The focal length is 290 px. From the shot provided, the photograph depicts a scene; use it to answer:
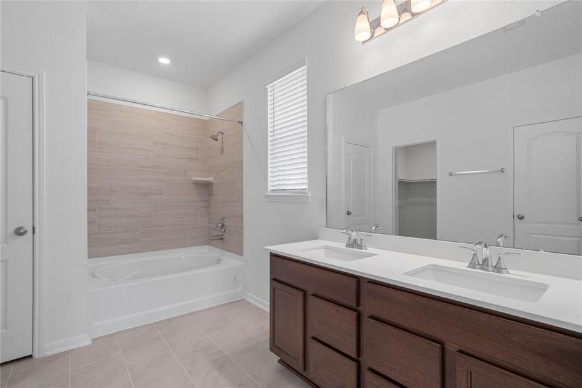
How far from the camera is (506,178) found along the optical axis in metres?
1.42

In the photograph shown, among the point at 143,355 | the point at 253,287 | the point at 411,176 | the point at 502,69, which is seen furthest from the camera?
the point at 253,287

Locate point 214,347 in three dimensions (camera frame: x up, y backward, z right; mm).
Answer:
(-1177, -2256, -585)

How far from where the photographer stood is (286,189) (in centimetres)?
284

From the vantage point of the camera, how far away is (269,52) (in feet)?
9.80

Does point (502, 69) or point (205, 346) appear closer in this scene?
point (502, 69)

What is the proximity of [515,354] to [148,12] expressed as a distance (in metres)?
3.21

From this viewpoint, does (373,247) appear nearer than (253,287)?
Yes

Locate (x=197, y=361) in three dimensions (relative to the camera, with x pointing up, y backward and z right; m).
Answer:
(-1.18, -2.07, -0.66)

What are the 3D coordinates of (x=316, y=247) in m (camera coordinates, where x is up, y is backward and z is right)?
(-0.39, -2.12, 0.19)

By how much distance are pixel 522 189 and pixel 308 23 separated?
208 centimetres

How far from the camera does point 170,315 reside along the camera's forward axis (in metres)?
2.84

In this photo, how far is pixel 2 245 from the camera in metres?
2.01

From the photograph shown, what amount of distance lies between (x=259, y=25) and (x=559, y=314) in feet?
9.24

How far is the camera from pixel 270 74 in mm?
2971

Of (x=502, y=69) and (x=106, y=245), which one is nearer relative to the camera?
(x=502, y=69)

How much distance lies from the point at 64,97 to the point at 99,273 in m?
1.91

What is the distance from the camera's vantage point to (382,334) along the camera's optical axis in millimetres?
1324

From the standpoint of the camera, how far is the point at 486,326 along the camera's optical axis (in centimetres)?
101

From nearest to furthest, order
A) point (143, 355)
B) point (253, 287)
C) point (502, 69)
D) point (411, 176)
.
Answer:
point (502, 69) → point (411, 176) → point (143, 355) → point (253, 287)

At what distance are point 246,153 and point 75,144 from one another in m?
1.61

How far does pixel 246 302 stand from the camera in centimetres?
322

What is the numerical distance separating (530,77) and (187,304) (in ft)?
10.3
